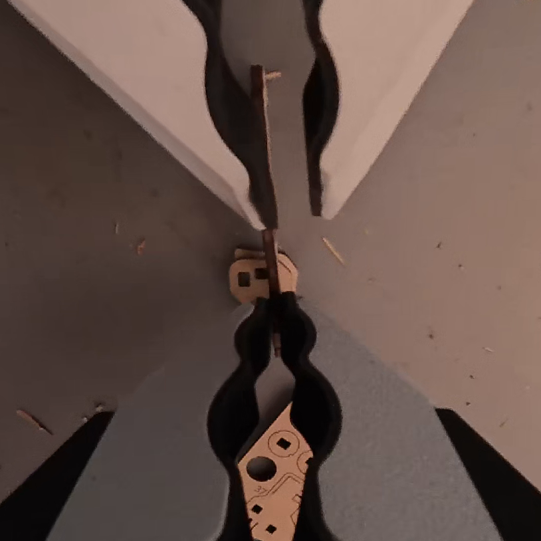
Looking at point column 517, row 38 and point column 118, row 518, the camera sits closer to point column 118, row 518.
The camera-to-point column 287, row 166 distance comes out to 155 millimeters.
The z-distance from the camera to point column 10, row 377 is 173 millimeters.
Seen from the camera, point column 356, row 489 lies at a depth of 75 millimeters.
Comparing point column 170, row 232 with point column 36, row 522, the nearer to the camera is point column 36, row 522.
